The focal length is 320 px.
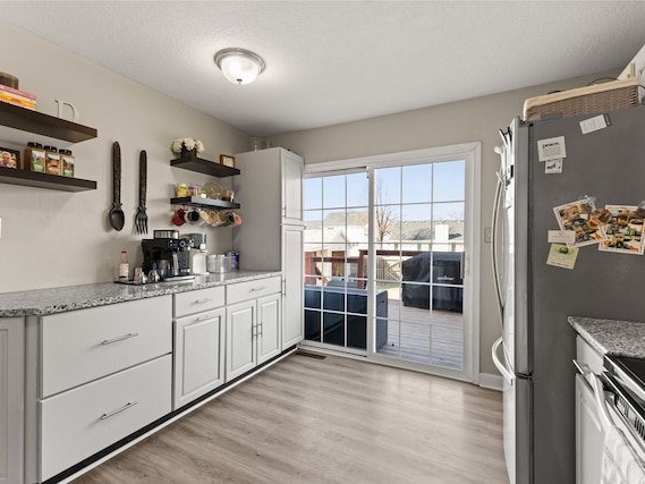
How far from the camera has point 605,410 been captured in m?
0.95

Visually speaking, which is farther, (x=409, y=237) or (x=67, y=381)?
(x=409, y=237)

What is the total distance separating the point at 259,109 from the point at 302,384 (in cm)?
251

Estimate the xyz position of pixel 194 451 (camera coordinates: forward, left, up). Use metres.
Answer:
(1.82, 0.74, -1.21)

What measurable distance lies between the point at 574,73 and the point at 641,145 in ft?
5.03

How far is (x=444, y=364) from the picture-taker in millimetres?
2969

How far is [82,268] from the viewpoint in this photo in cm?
213

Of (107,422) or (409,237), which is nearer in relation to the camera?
(107,422)

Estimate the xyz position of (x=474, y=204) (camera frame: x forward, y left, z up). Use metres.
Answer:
(2.80, -1.30, 0.32)

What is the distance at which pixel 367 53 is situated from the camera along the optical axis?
2.13 meters

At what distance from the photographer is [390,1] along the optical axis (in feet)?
5.50

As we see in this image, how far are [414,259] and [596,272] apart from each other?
5.82 feet

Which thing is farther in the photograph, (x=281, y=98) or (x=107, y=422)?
(x=281, y=98)

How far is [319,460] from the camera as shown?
1782mm

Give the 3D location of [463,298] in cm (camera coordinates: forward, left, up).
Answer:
(288, -124, -50)

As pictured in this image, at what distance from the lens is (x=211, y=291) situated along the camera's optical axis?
2370 millimetres

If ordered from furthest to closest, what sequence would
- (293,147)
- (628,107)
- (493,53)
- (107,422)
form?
(293,147)
(493,53)
(107,422)
(628,107)

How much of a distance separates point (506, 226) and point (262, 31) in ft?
5.81

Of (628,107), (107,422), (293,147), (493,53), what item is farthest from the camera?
(293,147)

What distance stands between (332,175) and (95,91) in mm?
2174

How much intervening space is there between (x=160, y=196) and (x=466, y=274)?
8.96 feet

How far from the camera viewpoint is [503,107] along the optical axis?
8.83ft

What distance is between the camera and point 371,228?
3261 mm
